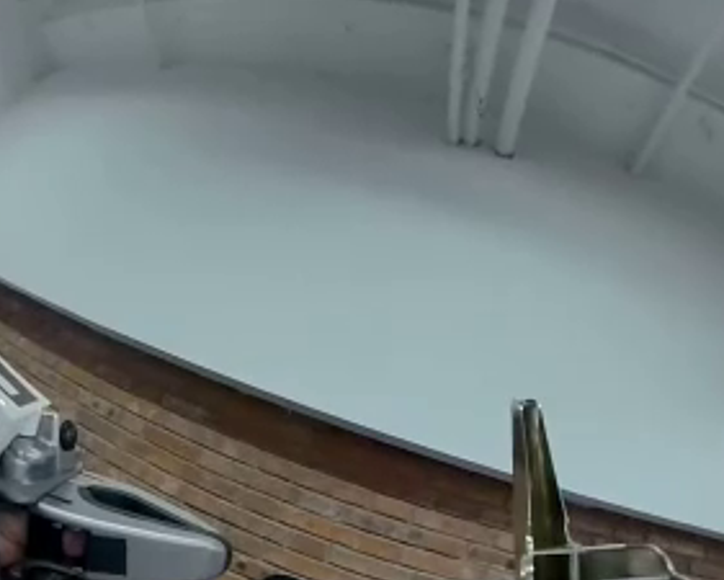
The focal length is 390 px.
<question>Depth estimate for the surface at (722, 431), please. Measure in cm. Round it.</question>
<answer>83 cm</answer>
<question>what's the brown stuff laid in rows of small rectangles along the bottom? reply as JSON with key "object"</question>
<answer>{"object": "brickwork"}</answer>
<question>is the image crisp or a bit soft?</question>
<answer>a bit soft and blurry</answer>
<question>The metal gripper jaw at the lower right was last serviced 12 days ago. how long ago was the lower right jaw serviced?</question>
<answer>12 days ago</answer>
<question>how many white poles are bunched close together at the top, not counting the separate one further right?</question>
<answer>There are three poles bunched together.</answer>
